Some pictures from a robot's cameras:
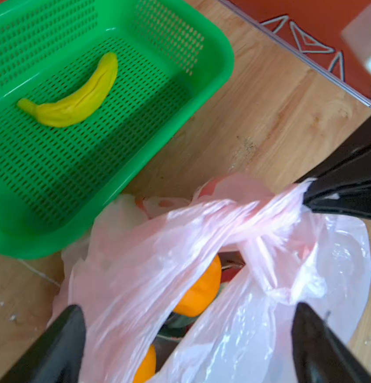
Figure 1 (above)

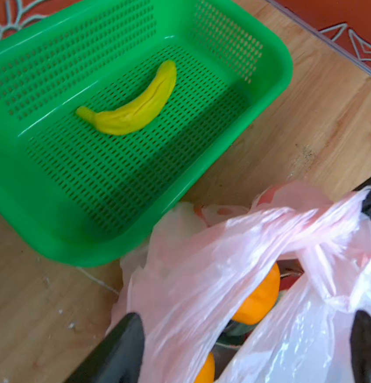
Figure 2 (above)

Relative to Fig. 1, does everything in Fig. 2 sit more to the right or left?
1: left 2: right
2: right

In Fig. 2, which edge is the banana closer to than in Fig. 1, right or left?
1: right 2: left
1: right

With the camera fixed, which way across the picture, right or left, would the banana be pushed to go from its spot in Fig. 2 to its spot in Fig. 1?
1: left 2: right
1: left

